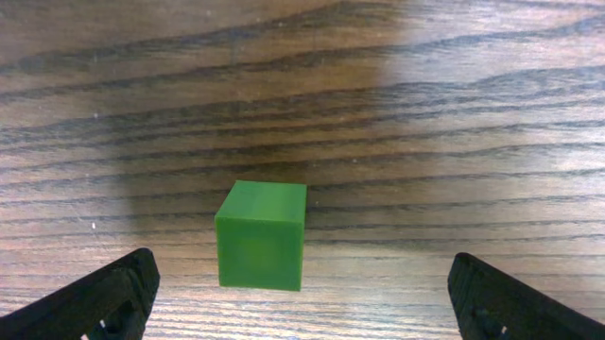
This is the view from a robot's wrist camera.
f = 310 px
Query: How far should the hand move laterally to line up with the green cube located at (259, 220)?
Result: left: 1.2 cm
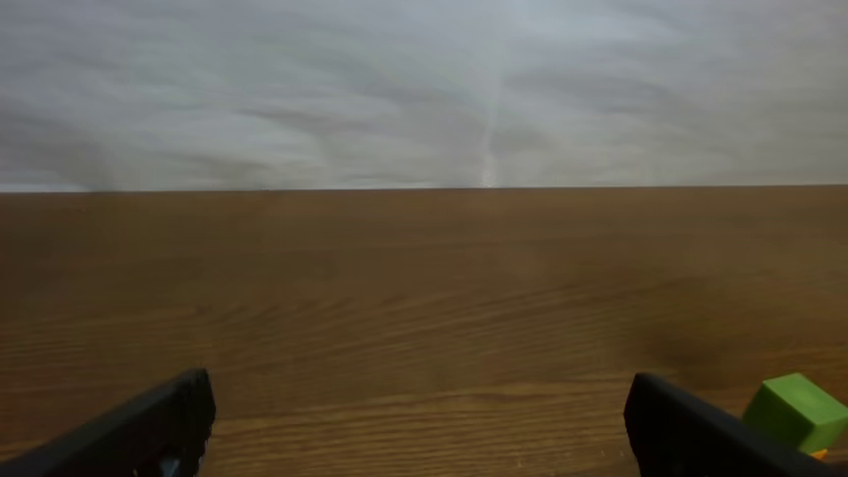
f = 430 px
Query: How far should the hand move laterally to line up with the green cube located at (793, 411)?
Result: right: 18.3 cm
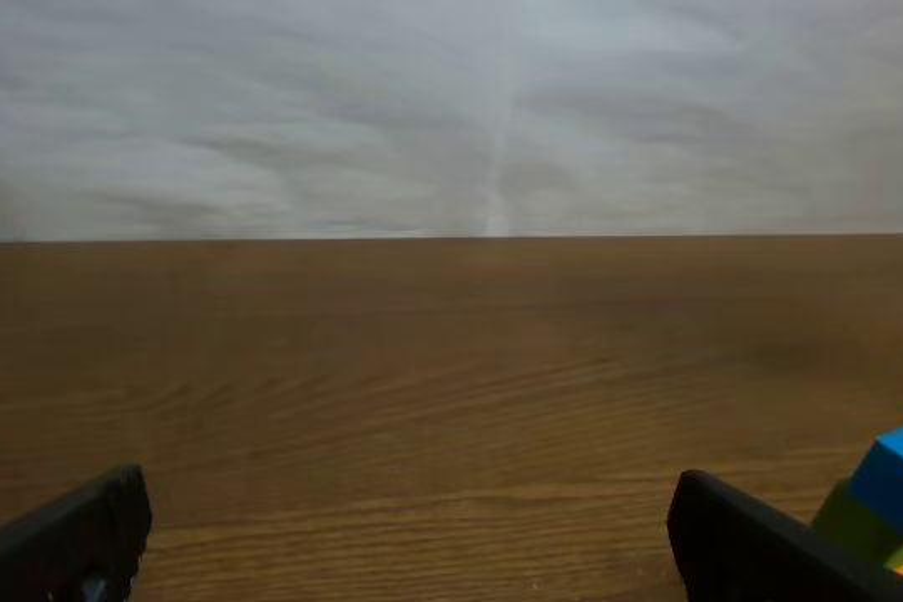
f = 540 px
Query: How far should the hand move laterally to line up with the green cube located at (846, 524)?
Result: right: 17.8 cm
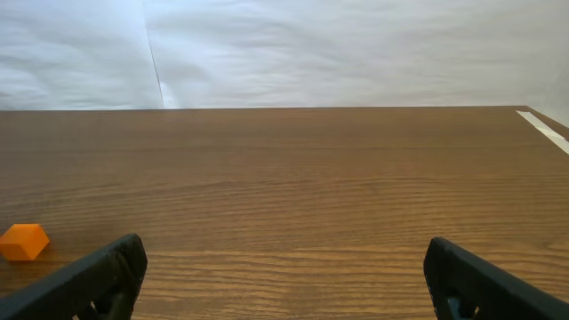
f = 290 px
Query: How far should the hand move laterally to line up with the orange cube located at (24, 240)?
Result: left: 26.4 cm
